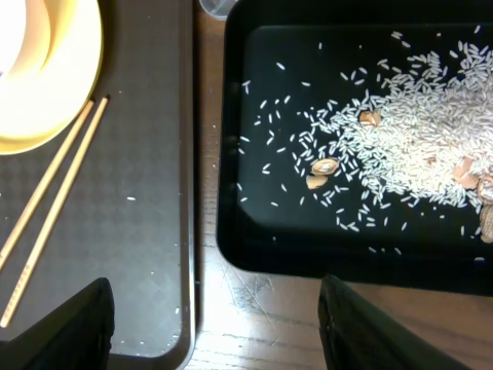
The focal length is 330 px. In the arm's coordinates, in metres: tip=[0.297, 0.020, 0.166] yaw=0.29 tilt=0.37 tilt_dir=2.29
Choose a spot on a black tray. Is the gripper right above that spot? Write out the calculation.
Black tray: at (287, 239)
Spot straight below the gripper: (245, 206)
Offset right in the picture ≈ 0.034 m
Offset up in the picture ≈ -0.026 m
Picture right, in the arm's axes = (cos(yaw), sin(yaw)) = (cos(0.29), sin(0.29)) = (0.958, 0.286)
Picture up, in the arm's axes = (-sin(yaw), cos(yaw)) = (-0.286, 0.958)
Move = offset right × picture right + offset up × picture up = 0.034 × (0.958, 0.286) + (-0.026) × (-0.286, 0.958) = (0.040, -0.015) m
Goal = tip + move = (0.297, 0.020) + (0.040, -0.015) = (0.337, 0.005) m
Length of the move = √(0.040² + (-0.015)²) = 0.043 m
Lined up (within 0.02 m)? 0.043 ≥ 0.02, so no
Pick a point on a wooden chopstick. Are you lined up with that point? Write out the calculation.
Wooden chopstick: at (61, 154)
Spot straight below the gripper: (245, 206)
Offset right in the picture ≈ -0.158 m
Offset up in the picture ≈ 0.040 m
Picture right, in the arm's axes = (cos(yaw), sin(yaw)) = (cos(0.29), sin(0.29)) = (0.958, 0.286)
Picture up, in the arm's axes = (-sin(yaw), cos(yaw)) = (-0.286, 0.958)
Move = offset right × picture right + offset up × picture up = -0.158 × (0.958, 0.286) + 0.040 × (-0.286, 0.958) = (-0.163, -0.007) m
Goal = tip + move = (0.297, 0.020) + (-0.163, -0.007) = (0.134, 0.013) m
Length of the move = √((-0.163)² + (-0.007)²) = 0.163 m
Lined up (within 0.02 m)? 0.163 ≥ 0.02, so no
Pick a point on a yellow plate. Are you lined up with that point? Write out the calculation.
Yellow plate: at (53, 99)
Spot straight below the gripper: (245, 206)
Offset right in the picture ≈ -0.161 m
Offset up in the picture ≈ 0.087 m
Picture right, in the arm's axes = (cos(yaw), sin(yaw)) = (cos(0.29), sin(0.29)) = (0.958, 0.286)
Picture up, in the arm's axes = (-sin(yaw), cos(yaw)) = (-0.286, 0.958)
Move = offset right × picture right + offset up × picture up = -0.161 × (0.958, 0.286) + 0.087 × (-0.286, 0.958) = (-0.179, 0.037) m
Goal = tip + move = (0.297, 0.020) + (-0.179, 0.037) = (0.118, 0.057) m
Length of the move = √((-0.179)² + 0.037²) = 0.183 m
Lined up (within 0.02 m)? 0.183 ≥ 0.02, so no
